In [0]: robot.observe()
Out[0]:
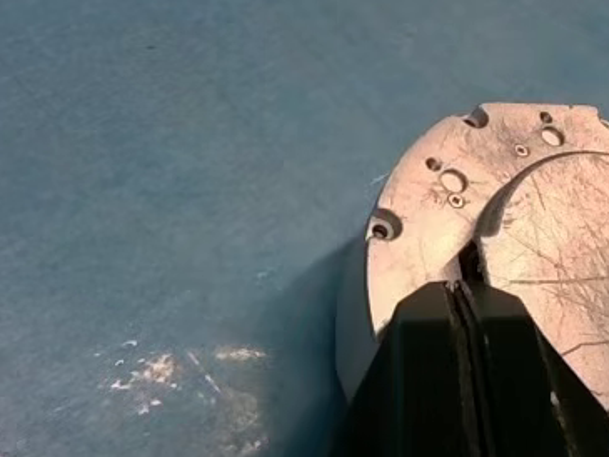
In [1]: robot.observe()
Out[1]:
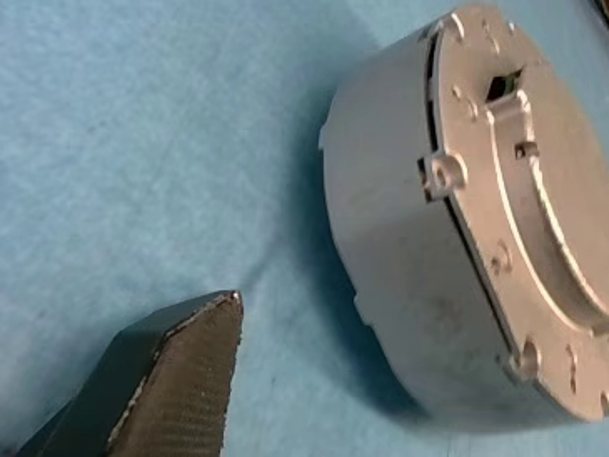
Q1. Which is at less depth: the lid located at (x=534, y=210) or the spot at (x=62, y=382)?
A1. The spot at (x=62, y=382).

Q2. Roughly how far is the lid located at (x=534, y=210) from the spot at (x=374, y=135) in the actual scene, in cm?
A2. 3.4 cm.

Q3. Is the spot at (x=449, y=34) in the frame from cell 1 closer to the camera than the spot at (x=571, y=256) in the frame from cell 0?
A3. No.

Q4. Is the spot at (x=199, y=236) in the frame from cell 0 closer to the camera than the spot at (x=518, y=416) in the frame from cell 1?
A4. No.

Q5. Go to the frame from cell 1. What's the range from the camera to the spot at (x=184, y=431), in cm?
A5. 8.1 cm.

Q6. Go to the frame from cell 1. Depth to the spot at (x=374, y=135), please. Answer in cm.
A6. 12.7 cm.

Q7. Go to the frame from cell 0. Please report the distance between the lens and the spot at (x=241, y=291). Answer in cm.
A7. 14.4 cm.

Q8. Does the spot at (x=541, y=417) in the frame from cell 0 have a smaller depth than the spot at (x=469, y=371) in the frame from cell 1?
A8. Yes.

